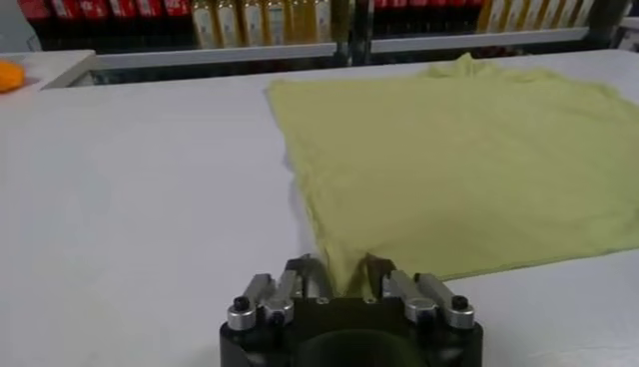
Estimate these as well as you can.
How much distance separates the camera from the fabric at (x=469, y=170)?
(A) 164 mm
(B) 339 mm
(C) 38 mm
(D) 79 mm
(B)
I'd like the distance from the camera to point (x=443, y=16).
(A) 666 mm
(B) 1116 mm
(B)
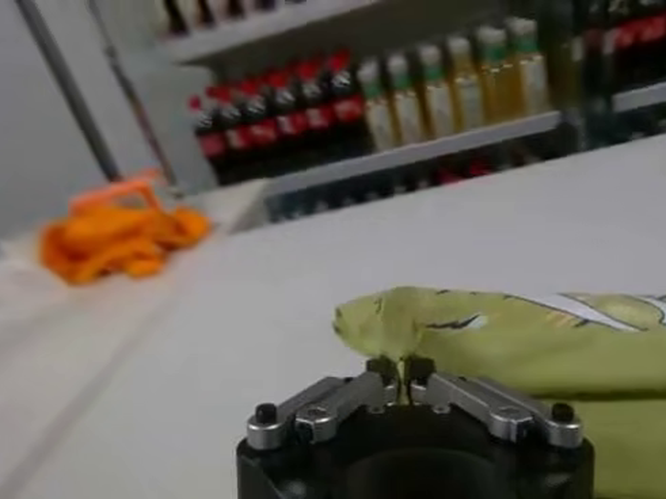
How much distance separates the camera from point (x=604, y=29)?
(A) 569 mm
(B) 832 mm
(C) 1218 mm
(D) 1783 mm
(B)
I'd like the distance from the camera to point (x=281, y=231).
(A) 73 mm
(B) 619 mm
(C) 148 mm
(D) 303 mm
(B)
